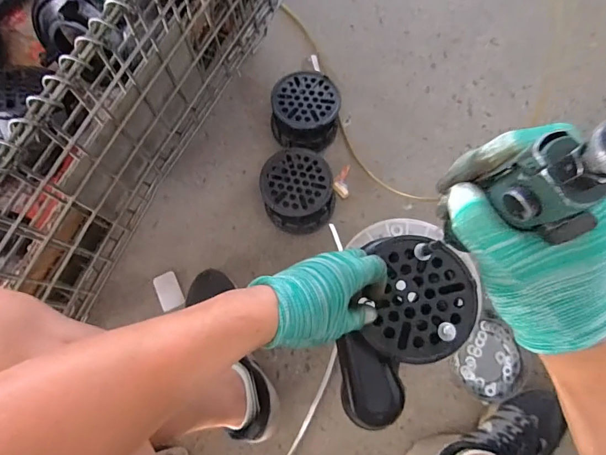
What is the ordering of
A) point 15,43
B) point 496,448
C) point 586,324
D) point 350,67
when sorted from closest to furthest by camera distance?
point 586,324, point 496,448, point 15,43, point 350,67

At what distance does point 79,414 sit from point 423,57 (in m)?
0.871

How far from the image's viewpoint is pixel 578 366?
0.782 feet

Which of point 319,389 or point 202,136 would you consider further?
point 202,136

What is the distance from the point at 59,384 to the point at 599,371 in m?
0.305

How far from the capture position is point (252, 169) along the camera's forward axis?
2.571 feet

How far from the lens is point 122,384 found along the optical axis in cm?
23.9

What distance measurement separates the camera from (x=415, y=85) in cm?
83.6

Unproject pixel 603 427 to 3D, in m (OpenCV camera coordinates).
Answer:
(0.171, 0.114, 0.225)

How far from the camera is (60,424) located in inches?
8.26

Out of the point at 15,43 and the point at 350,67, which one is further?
the point at 350,67

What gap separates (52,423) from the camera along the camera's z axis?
0.679 ft

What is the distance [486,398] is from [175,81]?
715mm

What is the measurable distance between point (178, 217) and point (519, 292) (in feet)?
2.112

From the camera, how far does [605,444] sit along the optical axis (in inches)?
8.83

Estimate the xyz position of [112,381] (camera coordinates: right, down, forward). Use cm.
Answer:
(-11.4, 9.2, 23.6)

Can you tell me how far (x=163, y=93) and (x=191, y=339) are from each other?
362mm

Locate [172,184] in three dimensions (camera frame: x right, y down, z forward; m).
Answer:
(-0.257, -0.085, 0.777)

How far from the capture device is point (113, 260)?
56.9 cm

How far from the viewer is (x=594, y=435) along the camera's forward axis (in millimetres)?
230

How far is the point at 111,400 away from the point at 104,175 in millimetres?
326

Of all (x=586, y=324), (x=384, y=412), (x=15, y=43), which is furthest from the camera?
(x=15, y=43)

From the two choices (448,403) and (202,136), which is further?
(202,136)
